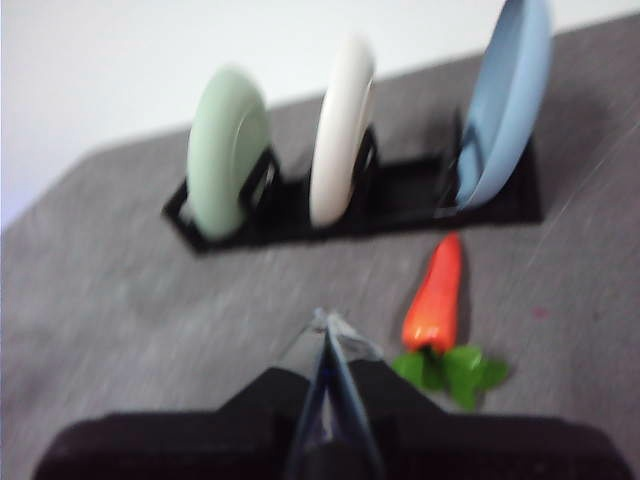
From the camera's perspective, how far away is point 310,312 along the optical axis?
0.427 metres

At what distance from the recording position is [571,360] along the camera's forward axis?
1.021 feet

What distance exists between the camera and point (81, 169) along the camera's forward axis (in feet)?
3.124

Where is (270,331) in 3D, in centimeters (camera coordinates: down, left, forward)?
(8.8, 5.4, 42.6)

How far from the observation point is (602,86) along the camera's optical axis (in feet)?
1.718

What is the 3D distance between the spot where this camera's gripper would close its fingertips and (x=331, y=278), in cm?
31.7

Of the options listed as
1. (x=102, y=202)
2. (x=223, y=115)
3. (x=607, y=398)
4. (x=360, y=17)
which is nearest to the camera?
(x=607, y=398)

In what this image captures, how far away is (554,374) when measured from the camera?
1.011 feet

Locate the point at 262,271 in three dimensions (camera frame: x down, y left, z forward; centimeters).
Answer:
(3.6, 7.2, 49.5)

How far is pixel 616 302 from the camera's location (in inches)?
12.98

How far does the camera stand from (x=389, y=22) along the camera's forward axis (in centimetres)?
70.6

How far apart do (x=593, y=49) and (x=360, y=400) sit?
66.7cm

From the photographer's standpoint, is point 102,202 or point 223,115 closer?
point 223,115

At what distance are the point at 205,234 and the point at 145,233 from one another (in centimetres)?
16.0

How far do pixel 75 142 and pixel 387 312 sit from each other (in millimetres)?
905

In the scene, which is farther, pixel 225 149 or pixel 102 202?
pixel 102 202

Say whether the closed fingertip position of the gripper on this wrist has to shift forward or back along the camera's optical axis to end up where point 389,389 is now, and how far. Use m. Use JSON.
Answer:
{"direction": "back", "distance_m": 0.045}

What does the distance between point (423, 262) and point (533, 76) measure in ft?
0.608

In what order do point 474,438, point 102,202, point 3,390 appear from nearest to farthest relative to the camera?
point 474,438 < point 3,390 < point 102,202

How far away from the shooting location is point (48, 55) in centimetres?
86.5

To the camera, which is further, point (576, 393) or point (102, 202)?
point (102, 202)

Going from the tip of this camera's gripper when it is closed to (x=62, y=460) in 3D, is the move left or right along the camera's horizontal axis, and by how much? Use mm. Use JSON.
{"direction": "left", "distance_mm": 31}

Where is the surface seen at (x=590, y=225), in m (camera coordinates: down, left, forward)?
(-0.011, -0.224, 0.388)

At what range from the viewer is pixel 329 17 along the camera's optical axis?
720 mm

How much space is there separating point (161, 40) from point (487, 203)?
0.666 m

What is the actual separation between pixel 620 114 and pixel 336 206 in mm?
319

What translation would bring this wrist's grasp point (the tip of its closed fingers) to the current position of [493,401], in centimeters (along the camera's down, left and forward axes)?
(8.5, -11.3, 17.5)
